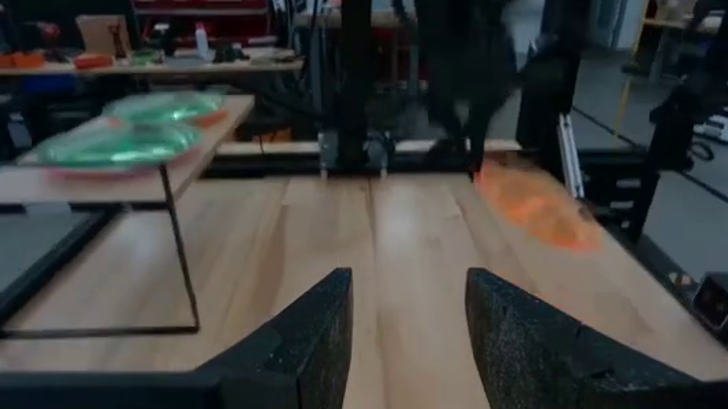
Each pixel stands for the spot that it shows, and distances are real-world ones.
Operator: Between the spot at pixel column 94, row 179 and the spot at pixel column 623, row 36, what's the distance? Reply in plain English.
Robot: Approximately 5.57 meters.
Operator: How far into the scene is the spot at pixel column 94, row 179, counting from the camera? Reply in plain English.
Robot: 0.42 meters or so.
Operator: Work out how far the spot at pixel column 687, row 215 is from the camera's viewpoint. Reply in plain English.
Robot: The spot at pixel column 687, row 215 sits about 2.49 meters away.
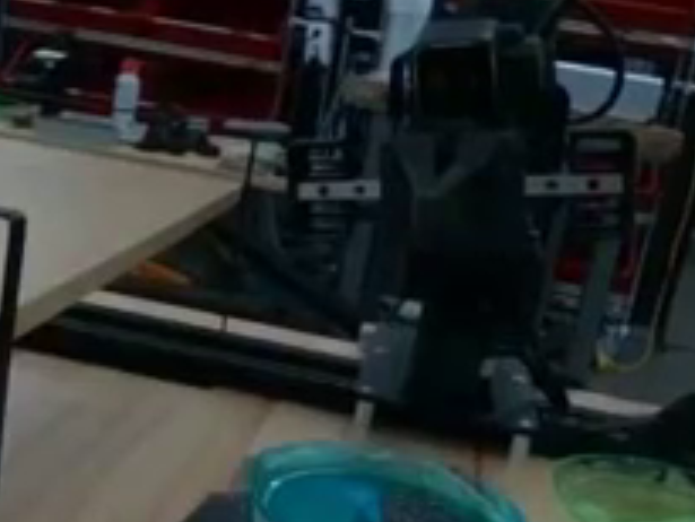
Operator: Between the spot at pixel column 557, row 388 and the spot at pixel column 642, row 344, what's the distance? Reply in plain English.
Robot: Approximately 2.57 meters.
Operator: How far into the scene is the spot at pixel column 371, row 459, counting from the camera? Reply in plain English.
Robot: 0.66 meters or so.
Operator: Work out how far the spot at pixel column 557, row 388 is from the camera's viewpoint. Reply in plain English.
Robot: The spot at pixel column 557, row 388 sits about 0.78 meters away.
